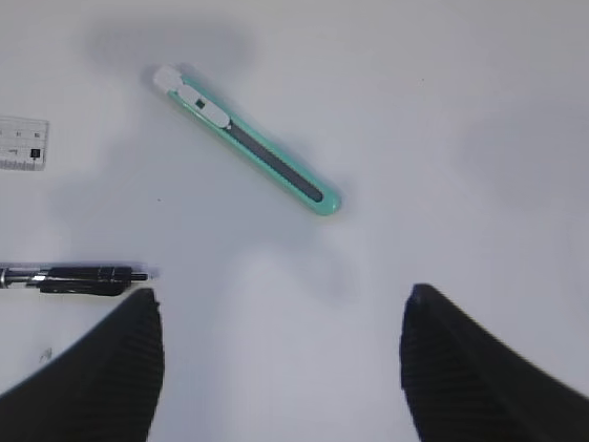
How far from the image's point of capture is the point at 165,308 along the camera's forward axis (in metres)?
0.29

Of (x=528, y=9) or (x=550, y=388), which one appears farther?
(x=528, y=9)

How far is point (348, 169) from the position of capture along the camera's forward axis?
0.30 m

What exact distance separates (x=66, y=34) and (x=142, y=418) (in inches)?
10.46

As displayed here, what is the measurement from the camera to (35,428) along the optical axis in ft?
0.22

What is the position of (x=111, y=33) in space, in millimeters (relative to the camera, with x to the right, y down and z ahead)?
(-108, -111, 300)

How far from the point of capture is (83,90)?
0.974 ft

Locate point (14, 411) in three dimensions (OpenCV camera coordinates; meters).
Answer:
(-0.039, 0.026, 0.072)

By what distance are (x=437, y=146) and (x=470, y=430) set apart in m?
0.24

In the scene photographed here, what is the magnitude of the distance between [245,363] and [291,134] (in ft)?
0.43

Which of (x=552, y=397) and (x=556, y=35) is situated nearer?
(x=552, y=397)

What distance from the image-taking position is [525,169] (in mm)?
304

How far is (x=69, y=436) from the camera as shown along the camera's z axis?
0.07 metres

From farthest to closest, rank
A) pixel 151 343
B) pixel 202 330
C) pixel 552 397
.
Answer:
pixel 202 330 → pixel 151 343 → pixel 552 397

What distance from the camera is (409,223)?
0.30 m

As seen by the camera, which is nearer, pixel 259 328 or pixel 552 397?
pixel 552 397

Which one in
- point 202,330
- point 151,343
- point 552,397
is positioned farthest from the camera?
point 202,330

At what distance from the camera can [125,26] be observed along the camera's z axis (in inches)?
11.83

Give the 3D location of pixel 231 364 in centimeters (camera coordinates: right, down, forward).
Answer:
(-3.5, 7.9, 29.0)

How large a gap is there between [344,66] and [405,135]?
55 millimetres

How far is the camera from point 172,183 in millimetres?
296

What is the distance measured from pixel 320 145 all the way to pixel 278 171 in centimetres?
3.1

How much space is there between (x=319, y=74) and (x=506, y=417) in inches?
10.13
